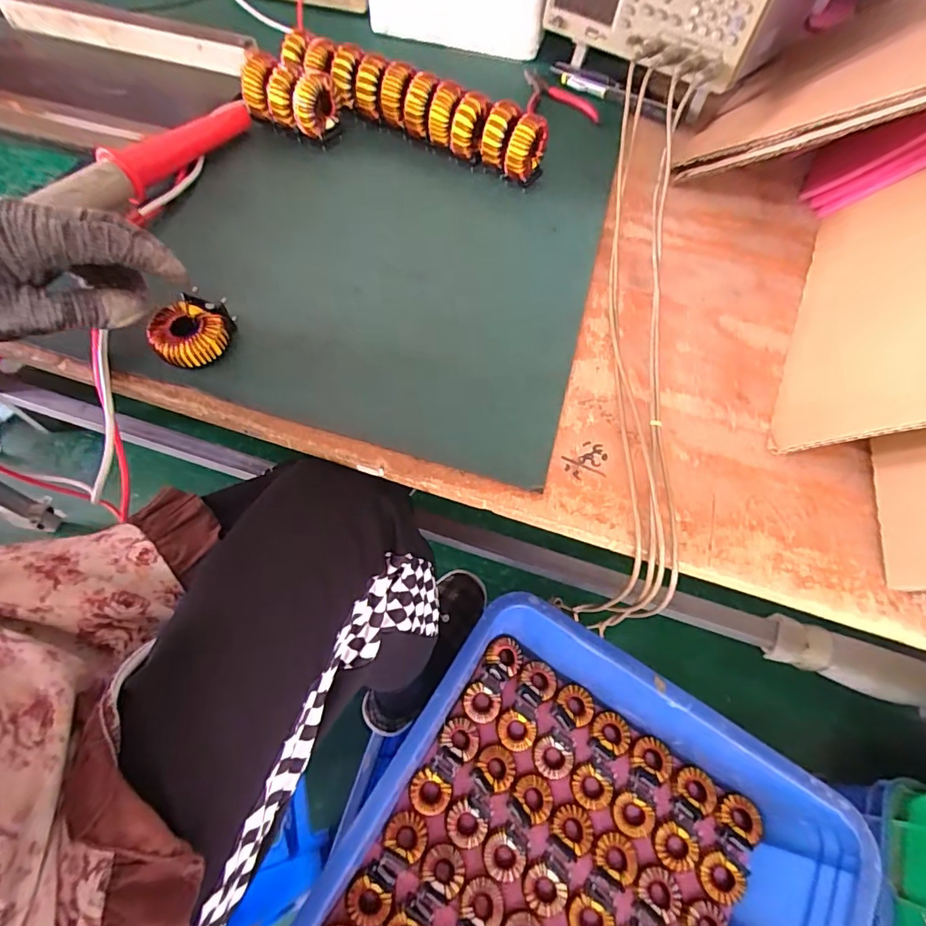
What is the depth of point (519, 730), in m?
0.599
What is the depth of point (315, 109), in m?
0.444
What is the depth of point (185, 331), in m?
0.330
